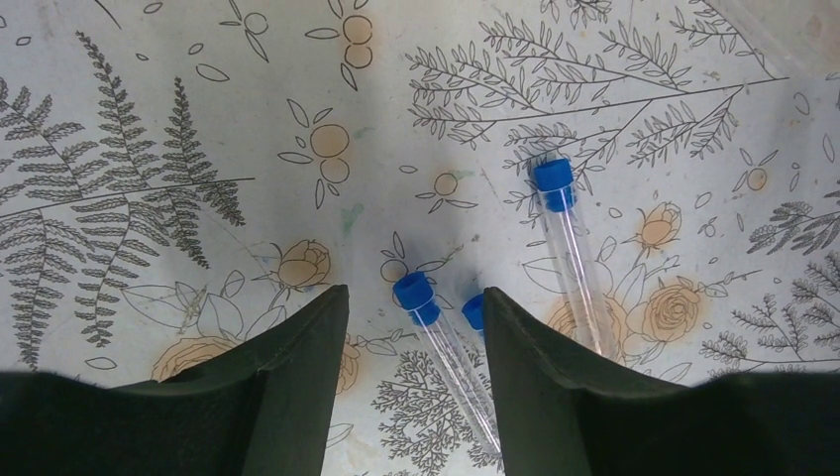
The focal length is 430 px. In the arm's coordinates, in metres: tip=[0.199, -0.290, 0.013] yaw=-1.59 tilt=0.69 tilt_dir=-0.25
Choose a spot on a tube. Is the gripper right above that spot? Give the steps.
Tube: pixel (412, 288)
Going straight down, the gripper lands at: (415, 296)
Offset right in the picture ~ -0.001 m
Offset up in the picture ~ 0.003 m
Picture right, in the arm's axes = (cos(yaw), sin(yaw)) = (cos(-1.59), sin(-1.59)) = (-0.019, -1.000)
Picture up, in the arm's axes = (-sin(yaw), cos(yaw)) = (1.000, -0.019)
Move = offset right * picture right + offset up * picture up = -0.001 * (-0.019, -1.000) + 0.003 * (1.000, -0.019) = (0.003, 0.001) m
Goal = tip + move = (0.199, -0.290) + (0.003, 0.001) = (0.202, -0.289) m
Length of the move = sqrt(0.003**2 + 0.001**2) = 0.003 m
Lined up (within 0.02 m)? 0.003 < 0.02, so yes
